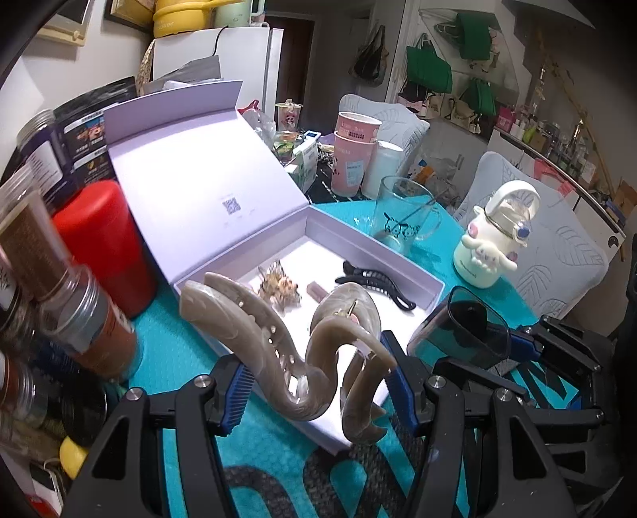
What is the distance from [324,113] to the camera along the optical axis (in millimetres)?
2770

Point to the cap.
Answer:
(462,331)

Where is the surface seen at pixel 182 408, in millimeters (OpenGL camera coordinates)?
(-43, -44, -59)

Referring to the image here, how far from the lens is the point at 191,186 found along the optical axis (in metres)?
0.257

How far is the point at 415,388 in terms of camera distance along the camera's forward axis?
7.3cm

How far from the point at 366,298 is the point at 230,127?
1.132 ft

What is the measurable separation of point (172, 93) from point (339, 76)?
2.933 metres

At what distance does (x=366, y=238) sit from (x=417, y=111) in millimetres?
1900

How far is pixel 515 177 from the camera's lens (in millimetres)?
447

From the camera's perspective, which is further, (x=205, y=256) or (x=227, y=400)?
(x=205, y=256)

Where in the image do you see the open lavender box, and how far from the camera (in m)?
[432,281], 0.282 m

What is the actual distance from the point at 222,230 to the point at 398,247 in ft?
0.837

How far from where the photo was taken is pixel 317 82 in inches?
108.19

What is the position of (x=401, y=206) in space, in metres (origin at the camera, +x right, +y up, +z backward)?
(0.115, 0.086, -0.311)

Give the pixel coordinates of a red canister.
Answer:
[104,239]

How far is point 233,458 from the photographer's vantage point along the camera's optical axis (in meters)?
0.162

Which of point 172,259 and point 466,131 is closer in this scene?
point 172,259

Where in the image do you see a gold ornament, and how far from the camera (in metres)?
[279,285], 0.270 metres

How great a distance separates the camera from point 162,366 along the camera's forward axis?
0.691 ft

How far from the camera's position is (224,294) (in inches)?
3.78
